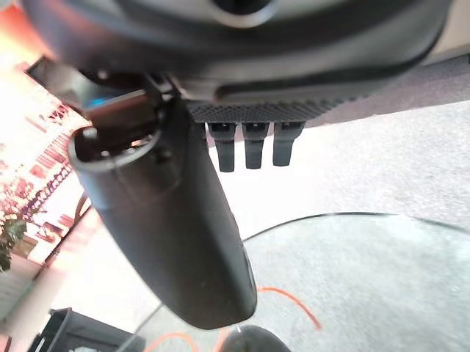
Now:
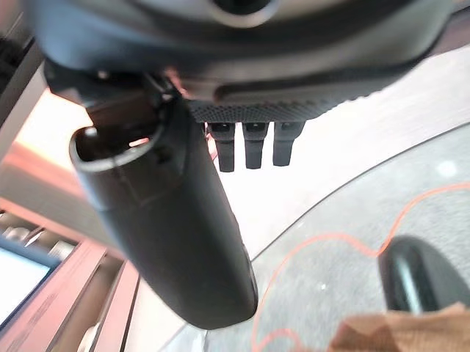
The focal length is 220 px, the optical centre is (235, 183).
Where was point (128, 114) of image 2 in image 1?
on the gripper
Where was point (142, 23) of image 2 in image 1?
on the gripper
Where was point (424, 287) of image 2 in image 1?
out of view
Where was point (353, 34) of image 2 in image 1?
on the gripper
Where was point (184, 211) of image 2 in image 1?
on the gripper
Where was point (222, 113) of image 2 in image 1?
on the gripper
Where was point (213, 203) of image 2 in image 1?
on the gripper
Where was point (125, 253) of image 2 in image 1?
on the gripper
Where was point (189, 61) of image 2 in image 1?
on the gripper
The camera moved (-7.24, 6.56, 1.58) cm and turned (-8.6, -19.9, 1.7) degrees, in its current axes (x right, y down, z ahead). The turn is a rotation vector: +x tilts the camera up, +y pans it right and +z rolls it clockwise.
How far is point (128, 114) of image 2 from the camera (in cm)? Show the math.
In image 1: it moves with the camera, so can't triangulate
Depth by eye ≈ 5.5 cm
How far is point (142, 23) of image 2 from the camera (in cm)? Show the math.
In image 1: it moves with the camera, so can't triangulate
Depth by eye ≈ 4.2 cm
